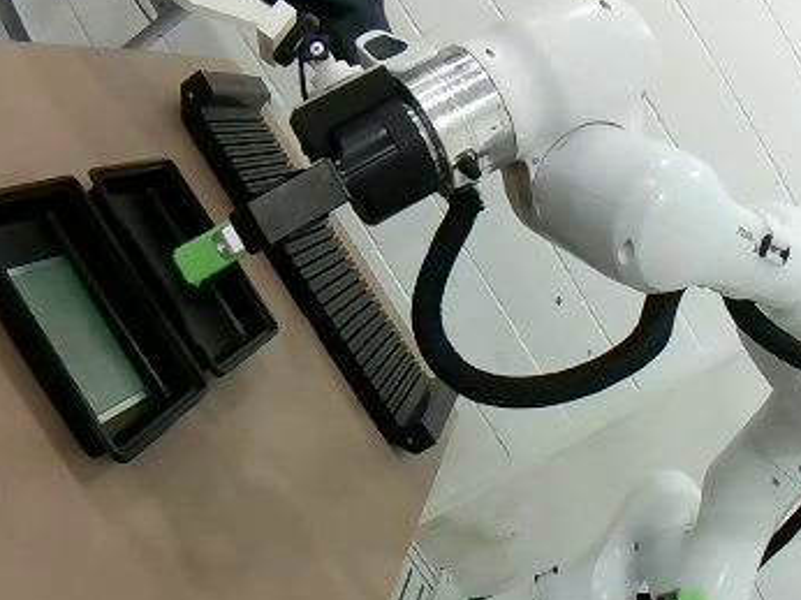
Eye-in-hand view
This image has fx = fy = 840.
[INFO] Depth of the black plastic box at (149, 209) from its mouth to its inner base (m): 0.026
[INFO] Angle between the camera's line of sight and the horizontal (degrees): 16
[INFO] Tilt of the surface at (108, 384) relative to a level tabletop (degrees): 0
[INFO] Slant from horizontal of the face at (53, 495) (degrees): 0
